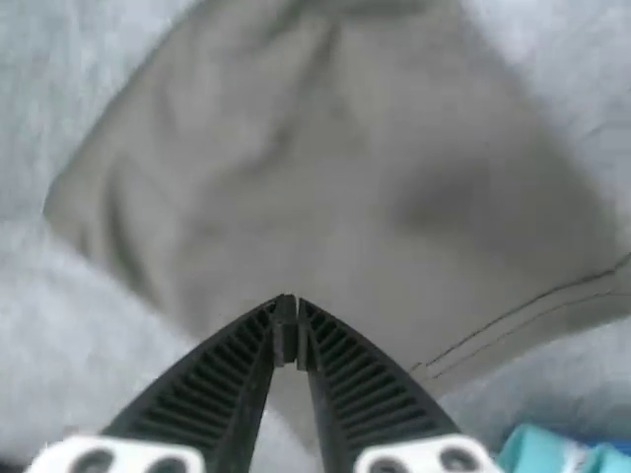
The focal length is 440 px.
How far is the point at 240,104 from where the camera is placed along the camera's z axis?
0.546ft

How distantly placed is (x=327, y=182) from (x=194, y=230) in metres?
0.061

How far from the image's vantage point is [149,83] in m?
0.165

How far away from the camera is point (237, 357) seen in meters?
0.104

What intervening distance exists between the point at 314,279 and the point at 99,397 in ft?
0.455

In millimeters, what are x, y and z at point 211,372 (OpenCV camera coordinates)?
(-25, 30, 97)

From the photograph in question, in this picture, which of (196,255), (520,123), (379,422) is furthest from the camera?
(196,255)

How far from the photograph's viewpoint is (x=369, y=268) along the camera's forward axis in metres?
0.196

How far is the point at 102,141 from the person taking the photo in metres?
0.175

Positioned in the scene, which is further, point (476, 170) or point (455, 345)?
point (455, 345)

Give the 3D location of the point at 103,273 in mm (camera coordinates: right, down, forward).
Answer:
(-100, 16, 202)

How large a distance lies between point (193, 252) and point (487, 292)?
0.430 ft

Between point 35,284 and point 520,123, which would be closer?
point 520,123

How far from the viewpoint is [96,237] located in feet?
0.635

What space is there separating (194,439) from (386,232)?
12.4cm

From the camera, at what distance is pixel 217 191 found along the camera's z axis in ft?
0.597

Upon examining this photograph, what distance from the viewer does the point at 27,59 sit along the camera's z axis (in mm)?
163
